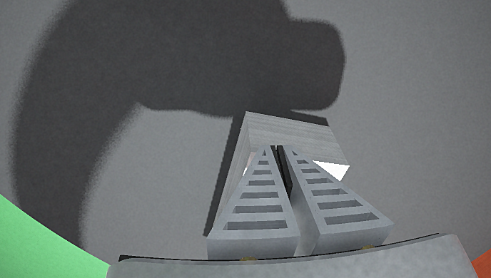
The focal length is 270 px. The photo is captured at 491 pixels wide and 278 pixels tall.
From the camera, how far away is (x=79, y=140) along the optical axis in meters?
0.164

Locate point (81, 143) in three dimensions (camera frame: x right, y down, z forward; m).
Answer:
(-0.114, 0.004, 0.166)

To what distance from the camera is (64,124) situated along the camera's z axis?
0.156 metres

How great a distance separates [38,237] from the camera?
1576mm

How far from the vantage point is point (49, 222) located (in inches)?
8.77

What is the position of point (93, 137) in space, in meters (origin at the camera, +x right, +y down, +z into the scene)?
(-0.101, -0.001, 0.164)

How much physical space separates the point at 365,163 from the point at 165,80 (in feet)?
0.499

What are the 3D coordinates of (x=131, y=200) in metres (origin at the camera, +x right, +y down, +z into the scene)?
(-0.091, 0.050, 0.202)

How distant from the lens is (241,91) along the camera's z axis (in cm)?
15.2

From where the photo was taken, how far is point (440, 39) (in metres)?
0.136

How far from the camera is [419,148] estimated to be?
19.0 centimetres

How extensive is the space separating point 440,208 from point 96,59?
346 mm

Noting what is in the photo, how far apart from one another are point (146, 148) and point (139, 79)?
5.0 centimetres

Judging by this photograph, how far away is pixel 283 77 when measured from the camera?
0.148 metres

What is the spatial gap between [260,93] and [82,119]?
11.4 centimetres

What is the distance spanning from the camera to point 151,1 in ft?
0.386
